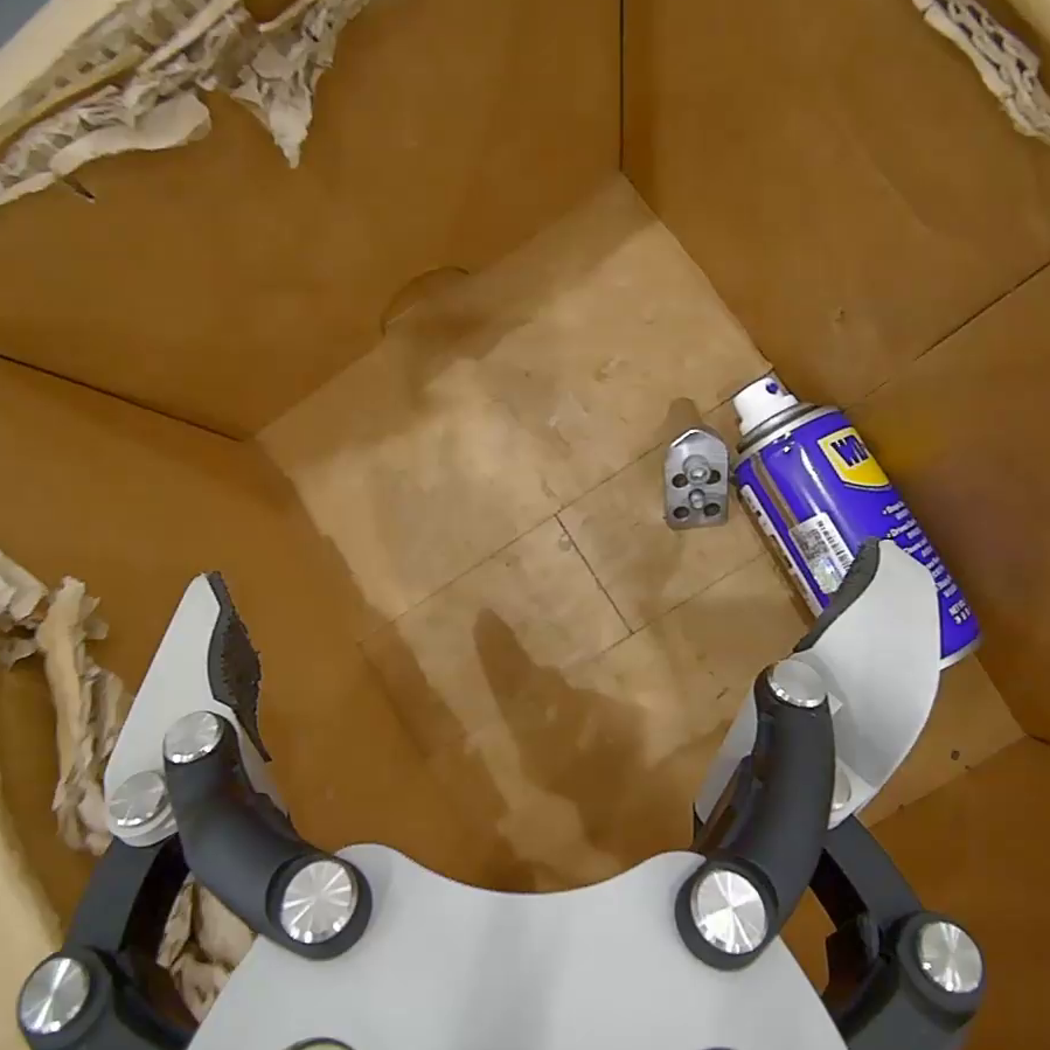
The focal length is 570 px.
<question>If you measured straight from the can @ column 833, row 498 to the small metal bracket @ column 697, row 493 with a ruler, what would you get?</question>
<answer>Measured point to point, the can and the small metal bracket are 5.0 centimetres apart.</answer>
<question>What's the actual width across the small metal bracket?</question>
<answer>The estimated width of the small metal bracket is 2.5 centimetres.</answer>
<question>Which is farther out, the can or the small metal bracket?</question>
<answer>Comparing the small metal bracket and the can, the more distant object is the small metal bracket.</answer>
